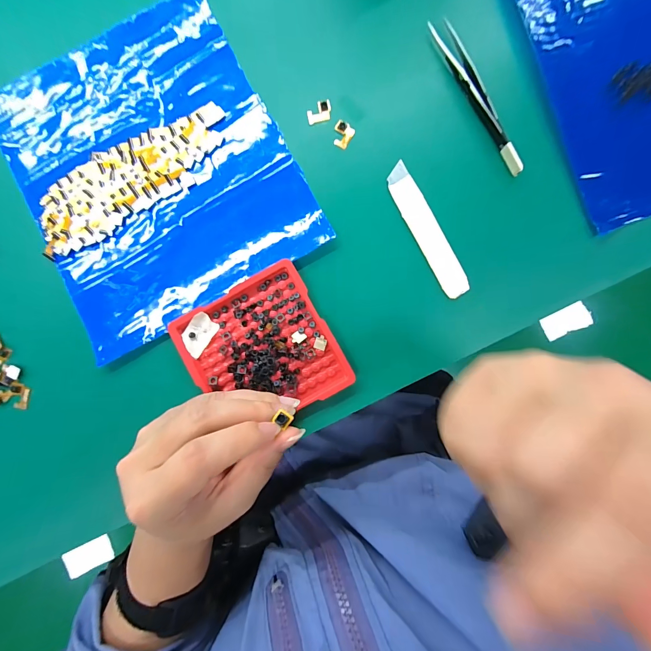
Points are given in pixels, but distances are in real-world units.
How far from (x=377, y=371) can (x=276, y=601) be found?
150 mm

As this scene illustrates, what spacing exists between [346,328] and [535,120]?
20.3 cm

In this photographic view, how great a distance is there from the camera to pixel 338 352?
232 mm

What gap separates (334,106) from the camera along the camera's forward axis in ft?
0.809

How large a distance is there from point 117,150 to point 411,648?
362 mm

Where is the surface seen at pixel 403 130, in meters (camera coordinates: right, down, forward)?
(0.057, -0.143, 0.243)

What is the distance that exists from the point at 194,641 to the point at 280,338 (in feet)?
0.720

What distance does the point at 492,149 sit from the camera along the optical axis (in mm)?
240

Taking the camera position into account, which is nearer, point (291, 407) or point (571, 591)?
point (571, 591)

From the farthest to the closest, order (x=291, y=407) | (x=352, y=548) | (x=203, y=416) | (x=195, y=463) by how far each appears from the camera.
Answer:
(x=352, y=548) → (x=291, y=407) → (x=203, y=416) → (x=195, y=463)

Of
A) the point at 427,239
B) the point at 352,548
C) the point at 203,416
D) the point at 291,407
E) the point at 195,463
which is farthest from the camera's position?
the point at 427,239

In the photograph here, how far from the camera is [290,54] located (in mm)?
253

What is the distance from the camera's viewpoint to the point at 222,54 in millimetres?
252

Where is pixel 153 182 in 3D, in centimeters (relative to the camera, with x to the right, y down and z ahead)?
(-12.9, -10.7, 24.8)

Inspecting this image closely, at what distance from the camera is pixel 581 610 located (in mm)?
72

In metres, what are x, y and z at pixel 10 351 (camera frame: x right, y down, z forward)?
(-0.235, 0.019, 0.247)

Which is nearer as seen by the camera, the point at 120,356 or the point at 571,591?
the point at 571,591

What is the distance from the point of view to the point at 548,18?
0.243 m

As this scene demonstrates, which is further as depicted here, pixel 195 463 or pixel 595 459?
pixel 195 463

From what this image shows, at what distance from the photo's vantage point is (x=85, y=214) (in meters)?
0.250

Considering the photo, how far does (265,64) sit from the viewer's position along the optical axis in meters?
0.249

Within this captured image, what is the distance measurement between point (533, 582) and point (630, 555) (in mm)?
21
